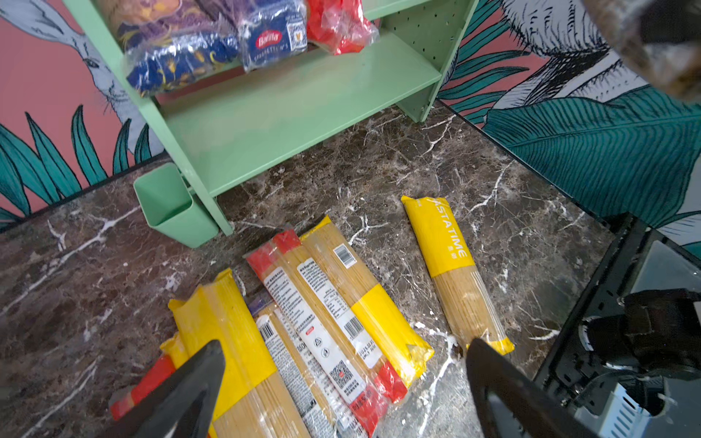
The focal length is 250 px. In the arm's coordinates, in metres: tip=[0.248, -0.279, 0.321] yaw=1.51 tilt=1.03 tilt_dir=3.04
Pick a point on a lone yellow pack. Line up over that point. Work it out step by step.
Lone yellow pack: at (451, 265)
Spot straight below the gripper: (326, 370)
Offset right in the image ≈ 0.205 m
Offset up in the image ≈ 0.137 m
Image right, in the arm's axes = (cos(yaw), sin(yaw)) = (cos(1.51), sin(1.51)) = (0.061, 0.998)
Image up, in the arm's axes = (-sin(yaw), cos(yaw)) = (-0.998, 0.061)
Move = offset right × image right + offset up × image up = 0.205 × (0.061, 0.998) + 0.137 × (-0.998, 0.061) = (-0.124, 0.213) m
Target = tip + move = (0.248, -0.279) + (-0.124, 0.213) = (0.124, -0.066) m
Length of the move = √((-0.124)² + 0.213²) = 0.246 m
Lined up before moving (within 0.02 m)? 0.246 ≥ 0.02, so no
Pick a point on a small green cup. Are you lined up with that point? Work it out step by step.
Small green cup: at (171, 204)
Spot straight below the gripper: (326, 370)
Offset right in the image ≈ -0.259 m
Offset up in the image ≈ 0.218 m
Image right, in the arm's axes = (cos(yaw), sin(yaw)) = (cos(1.51), sin(1.51)) = (0.061, 0.998)
Image up, in the arm's axes = (-sin(yaw), cos(yaw)) = (-0.998, 0.061)
Move = offset right × image right + offset up × image up = -0.259 × (0.061, 0.998) + 0.218 × (-0.998, 0.061) = (-0.233, -0.245) m
Target = tip + move = (0.248, -0.279) + (-0.233, -0.245) = (0.015, -0.524) m
Length of the move = √((-0.233)² + (-0.245)²) = 0.338 m
Lined up (within 0.02 m)? 0.338 ≥ 0.02, so no
